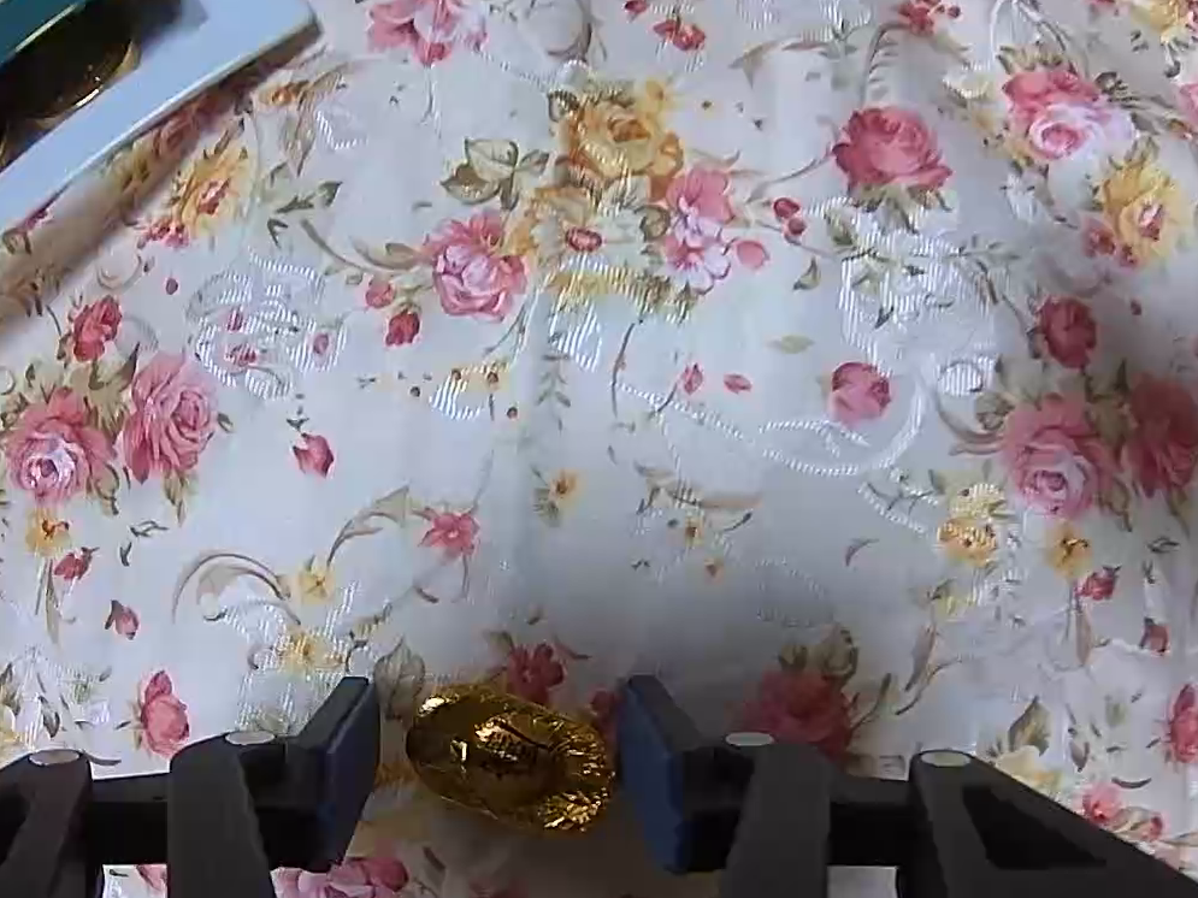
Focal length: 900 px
Distance of the floral cloth located at (612,331) from the lens (mm)? Reply in plain English.
Answer: The floral cloth located at (612,331) sits 182 mm from the camera.
Distance of the gold foil candy located at (509,773) from the lens (mm)? Reply in plain English.
Answer: The gold foil candy located at (509,773) sits 164 mm from the camera.
Determine the length of the gold foil candy located at (509,773). (in mm) Reply in plain English.
Answer: The maximum extent of the gold foil candy located at (509,773) is roughly 40 mm.
